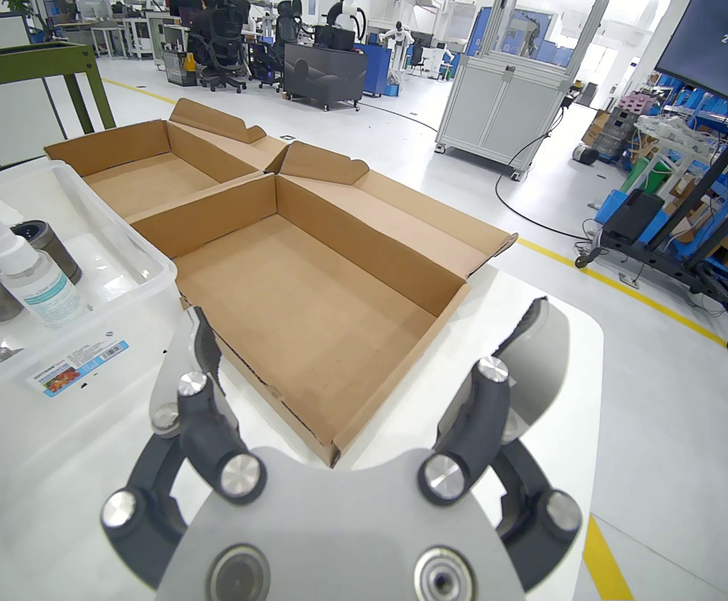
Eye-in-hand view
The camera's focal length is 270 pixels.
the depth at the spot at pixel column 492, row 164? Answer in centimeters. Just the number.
283.3

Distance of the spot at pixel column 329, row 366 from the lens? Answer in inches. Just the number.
11.2

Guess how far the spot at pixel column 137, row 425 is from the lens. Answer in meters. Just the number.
0.223

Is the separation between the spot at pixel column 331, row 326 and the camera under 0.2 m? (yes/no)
No.

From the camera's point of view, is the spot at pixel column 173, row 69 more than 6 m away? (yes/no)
No.

